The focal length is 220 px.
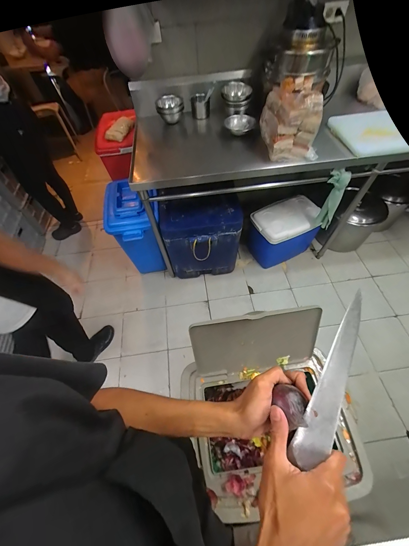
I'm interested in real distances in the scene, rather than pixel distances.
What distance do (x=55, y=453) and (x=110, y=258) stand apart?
1785 millimetres

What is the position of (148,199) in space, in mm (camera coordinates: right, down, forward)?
(-270, -349, 1063)

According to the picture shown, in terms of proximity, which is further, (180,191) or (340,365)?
(180,191)

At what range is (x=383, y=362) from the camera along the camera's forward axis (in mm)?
1273

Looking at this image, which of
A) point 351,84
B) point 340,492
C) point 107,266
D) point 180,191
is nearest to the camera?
point 340,492

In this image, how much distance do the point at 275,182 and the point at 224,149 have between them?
596mm

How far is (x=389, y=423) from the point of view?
1.117m

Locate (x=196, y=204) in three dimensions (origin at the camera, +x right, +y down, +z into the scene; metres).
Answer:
(-0.044, -0.359, 1.169)

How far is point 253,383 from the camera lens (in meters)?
0.309

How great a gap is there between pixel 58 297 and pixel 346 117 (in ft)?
5.075

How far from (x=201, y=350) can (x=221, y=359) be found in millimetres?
77

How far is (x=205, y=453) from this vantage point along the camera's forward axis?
59.6cm

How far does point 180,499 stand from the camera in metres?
0.248

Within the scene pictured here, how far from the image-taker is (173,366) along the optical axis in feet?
4.384

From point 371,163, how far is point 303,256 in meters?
0.744

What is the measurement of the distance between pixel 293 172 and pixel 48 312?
1192mm

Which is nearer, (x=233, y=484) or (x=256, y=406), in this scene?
(x=256, y=406)

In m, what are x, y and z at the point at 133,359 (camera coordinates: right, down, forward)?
(-0.441, 0.535, 1.381)

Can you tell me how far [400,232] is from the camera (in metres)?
1.732

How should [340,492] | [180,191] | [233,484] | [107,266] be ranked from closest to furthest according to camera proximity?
[340,492] → [233,484] → [180,191] → [107,266]

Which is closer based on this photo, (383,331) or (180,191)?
(180,191)

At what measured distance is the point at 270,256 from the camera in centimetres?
154.5

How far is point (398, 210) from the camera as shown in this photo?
1.592 meters
